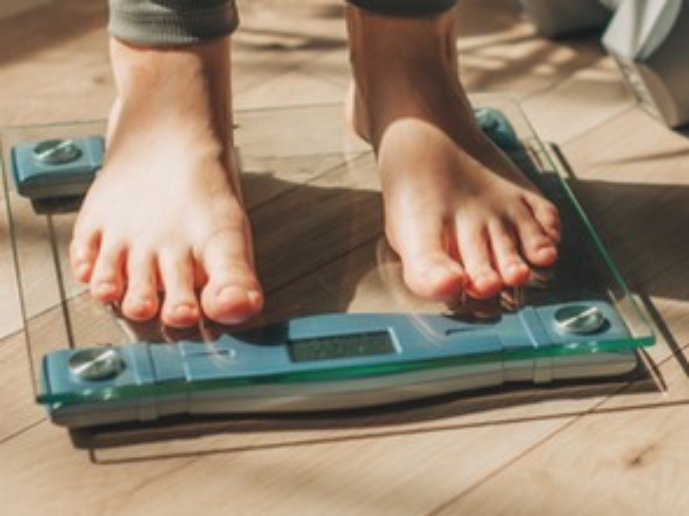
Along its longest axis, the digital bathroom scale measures 0.3 m.
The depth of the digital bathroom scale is 1.5 m.
